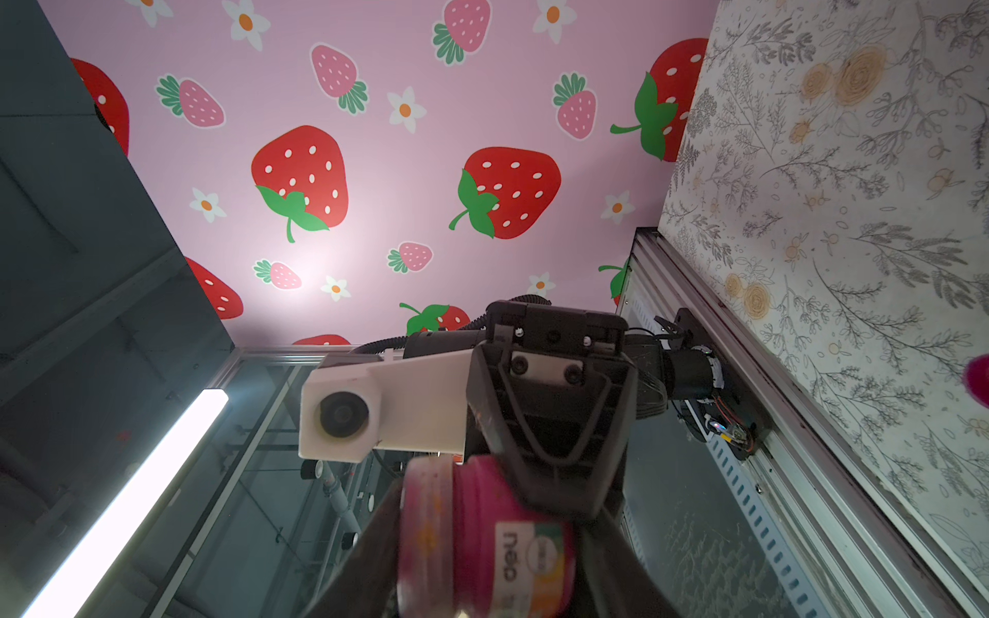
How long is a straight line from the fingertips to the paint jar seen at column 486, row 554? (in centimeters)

About 2.5 centimeters from the paint jar seen at column 486, row 554.

